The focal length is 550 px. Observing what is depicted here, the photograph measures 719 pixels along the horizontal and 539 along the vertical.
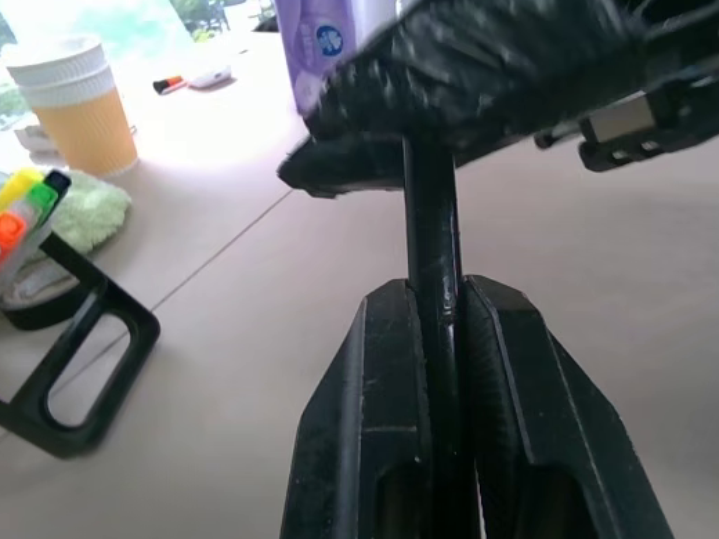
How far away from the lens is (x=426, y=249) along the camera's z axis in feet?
0.308

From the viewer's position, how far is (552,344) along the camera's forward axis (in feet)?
0.227

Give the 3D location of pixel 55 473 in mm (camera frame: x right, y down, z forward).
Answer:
(-116, 78, 213)

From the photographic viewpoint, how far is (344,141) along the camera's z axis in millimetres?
116

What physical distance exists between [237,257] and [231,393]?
112 millimetres

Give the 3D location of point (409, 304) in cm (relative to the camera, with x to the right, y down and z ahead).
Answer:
(0.8, 0.5, 8.3)

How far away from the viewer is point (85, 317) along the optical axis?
246 millimetres

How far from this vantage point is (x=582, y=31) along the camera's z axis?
8.4cm

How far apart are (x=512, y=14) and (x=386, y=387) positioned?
6.4cm

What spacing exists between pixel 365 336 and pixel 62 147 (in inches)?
17.78

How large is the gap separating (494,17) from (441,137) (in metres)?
0.021

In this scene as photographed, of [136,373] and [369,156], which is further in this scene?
[136,373]

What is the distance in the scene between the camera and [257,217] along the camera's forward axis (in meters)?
0.362

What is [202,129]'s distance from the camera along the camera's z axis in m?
0.513

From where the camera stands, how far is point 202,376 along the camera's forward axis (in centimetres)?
24.5

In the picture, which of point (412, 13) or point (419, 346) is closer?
point (419, 346)

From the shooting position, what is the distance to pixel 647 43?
0.272 feet

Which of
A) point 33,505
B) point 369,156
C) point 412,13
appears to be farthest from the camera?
point 33,505

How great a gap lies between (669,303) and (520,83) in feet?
0.616

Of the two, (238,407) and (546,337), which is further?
(238,407)

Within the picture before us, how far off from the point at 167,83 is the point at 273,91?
0.143 m

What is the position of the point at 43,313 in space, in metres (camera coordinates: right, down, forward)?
(-0.169, 0.023, 0.299)

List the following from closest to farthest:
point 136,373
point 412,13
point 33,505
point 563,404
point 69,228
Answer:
point 563,404, point 412,13, point 33,505, point 136,373, point 69,228
